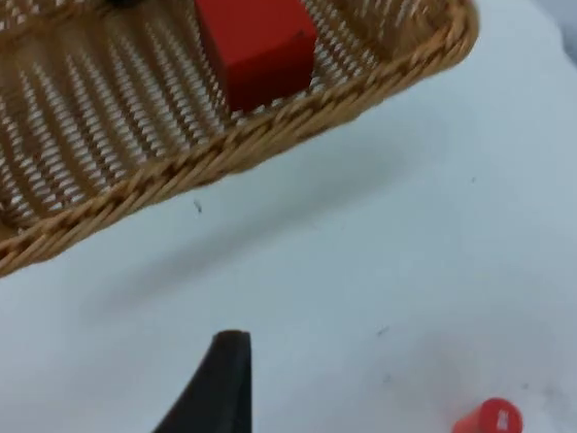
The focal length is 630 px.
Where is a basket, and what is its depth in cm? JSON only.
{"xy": [79, 113], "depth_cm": 38.6}
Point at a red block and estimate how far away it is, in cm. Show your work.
Pixel: (258, 33)
Edges: (208, 56), (308, 16)
Size in the image = sqrt((308 - 208)^2 + (56 - 16)^2) = 108 px
Actual size ≈ 5.9 cm
Distance = focal length * actual size / size in the image = 630 * 5.9 / 108 = 34.4 cm
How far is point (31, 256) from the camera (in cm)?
28.4
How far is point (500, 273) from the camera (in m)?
0.535
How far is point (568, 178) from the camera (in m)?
0.591
